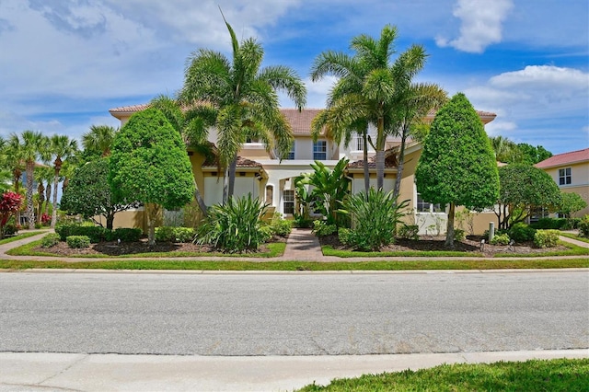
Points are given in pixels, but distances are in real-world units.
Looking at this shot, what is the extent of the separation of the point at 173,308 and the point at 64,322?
193 cm

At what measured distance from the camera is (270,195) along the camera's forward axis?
2875 cm

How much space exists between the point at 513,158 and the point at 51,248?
33669 millimetres

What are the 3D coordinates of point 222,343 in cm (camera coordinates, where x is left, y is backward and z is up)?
(106, -656, -216)

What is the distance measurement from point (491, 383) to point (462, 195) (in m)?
14.0

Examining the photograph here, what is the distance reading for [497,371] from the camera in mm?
5000

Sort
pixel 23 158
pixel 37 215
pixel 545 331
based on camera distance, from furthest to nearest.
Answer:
1. pixel 37 215
2. pixel 23 158
3. pixel 545 331

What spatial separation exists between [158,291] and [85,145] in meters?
26.3

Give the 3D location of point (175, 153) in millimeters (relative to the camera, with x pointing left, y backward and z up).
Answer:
(4692, -17688, 1685)

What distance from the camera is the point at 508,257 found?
17328 millimetres

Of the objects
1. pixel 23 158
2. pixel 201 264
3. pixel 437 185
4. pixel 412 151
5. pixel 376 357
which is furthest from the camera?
pixel 23 158

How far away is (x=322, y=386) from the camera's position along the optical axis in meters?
4.67

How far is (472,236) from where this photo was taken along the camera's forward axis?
23109mm

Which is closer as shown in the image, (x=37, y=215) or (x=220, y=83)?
(x=220, y=83)

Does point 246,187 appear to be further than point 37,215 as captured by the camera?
No

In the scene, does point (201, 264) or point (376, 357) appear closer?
point (376, 357)

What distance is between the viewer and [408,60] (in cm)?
1945

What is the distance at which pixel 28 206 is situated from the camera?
34.0 meters

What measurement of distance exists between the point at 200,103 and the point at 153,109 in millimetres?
2840

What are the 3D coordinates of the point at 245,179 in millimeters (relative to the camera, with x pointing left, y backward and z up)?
(2712, -24750, 887)

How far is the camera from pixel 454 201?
17922 mm

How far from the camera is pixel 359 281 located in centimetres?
1277

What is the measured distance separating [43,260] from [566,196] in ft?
90.5
